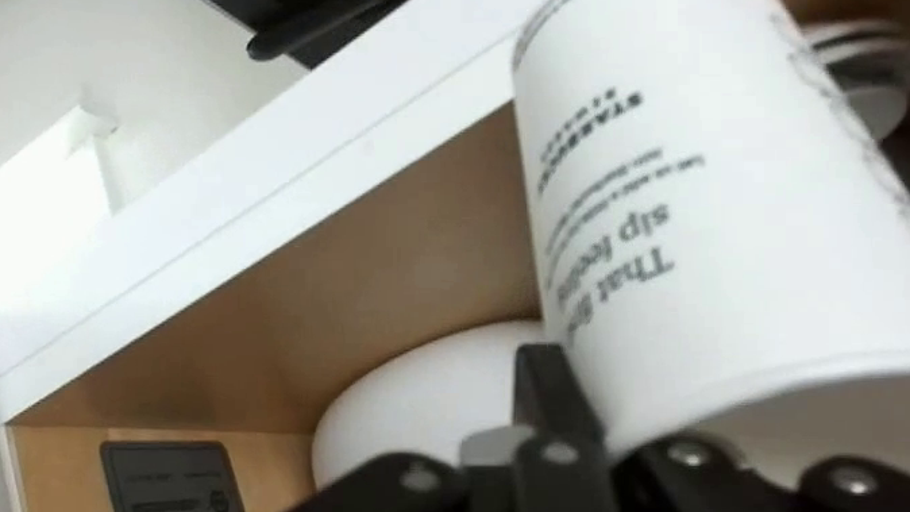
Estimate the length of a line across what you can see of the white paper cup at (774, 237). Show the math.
Physical span ≈ 6.0 cm
Opposite edges: (579, 381), (883, 158)
Apparent span = √((883 - 579)² + (381 - 158)²) = 377 px
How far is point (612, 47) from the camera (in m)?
0.173
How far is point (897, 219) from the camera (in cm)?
14.5
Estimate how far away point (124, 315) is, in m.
0.363
